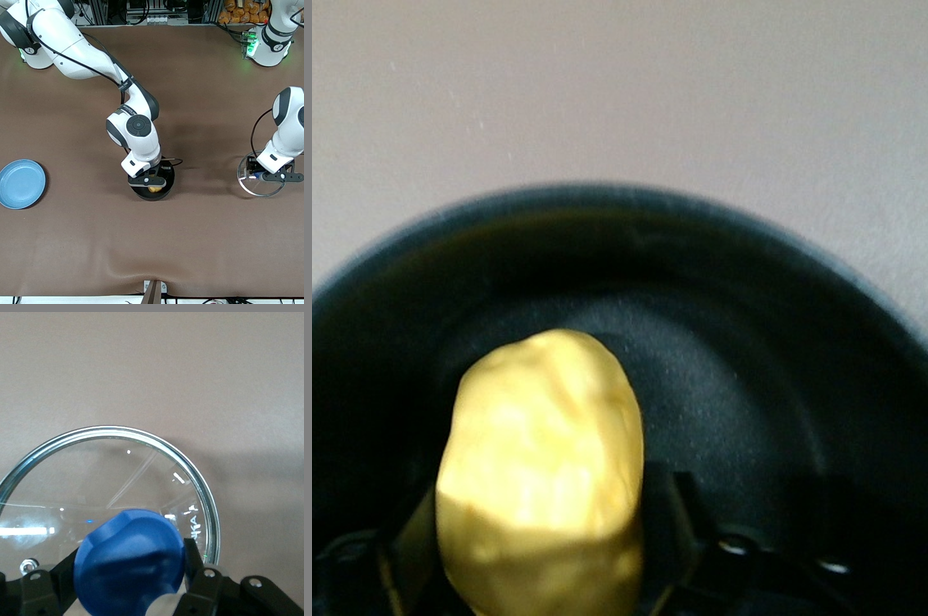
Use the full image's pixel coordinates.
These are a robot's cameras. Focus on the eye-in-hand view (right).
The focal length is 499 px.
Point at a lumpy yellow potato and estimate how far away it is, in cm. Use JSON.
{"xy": [541, 475], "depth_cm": 12.5}
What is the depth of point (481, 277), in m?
0.140
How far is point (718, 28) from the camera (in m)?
0.182
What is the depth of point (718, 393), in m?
0.167
